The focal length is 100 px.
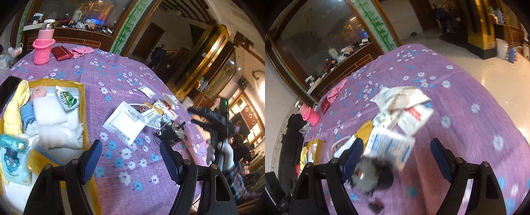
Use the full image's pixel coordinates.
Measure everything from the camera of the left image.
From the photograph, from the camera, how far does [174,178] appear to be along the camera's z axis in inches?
2.68

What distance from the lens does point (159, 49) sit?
2663 mm

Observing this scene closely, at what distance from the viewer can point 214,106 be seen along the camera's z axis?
3.343 metres

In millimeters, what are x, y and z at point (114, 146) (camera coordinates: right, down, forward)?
(-34, 68, 207)

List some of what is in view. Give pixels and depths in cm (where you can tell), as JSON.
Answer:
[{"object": "yellow cardboard box", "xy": [82, 92], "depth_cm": 21.6}, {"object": "sachets", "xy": [126, 122], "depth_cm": 23.0}, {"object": "tabletop", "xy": [115, 79], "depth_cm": 40.4}, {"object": "glossy dark-red pouch", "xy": [60, 53], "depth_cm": 31.8}, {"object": "bottle", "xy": [44, 45]}]

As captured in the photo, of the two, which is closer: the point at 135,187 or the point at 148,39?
the point at 135,187

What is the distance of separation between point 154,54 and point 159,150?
10.782 feet

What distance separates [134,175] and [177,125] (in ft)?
0.627

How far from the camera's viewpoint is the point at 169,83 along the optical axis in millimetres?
2270

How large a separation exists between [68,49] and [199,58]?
226.7 centimetres

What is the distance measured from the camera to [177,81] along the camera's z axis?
6.867 ft

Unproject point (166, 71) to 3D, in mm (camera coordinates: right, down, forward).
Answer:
(1182, -1442, 3058)

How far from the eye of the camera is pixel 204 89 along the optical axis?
6.856ft

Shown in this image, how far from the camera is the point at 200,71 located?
1722 mm

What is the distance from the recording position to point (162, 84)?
649 millimetres

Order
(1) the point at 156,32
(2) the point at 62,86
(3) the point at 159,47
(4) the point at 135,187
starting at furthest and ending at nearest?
(1) the point at 156,32 → (3) the point at 159,47 → (2) the point at 62,86 → (4) the point at 135,187

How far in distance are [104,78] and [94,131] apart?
0.779ft

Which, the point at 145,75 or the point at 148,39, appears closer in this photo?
the point at 145,75
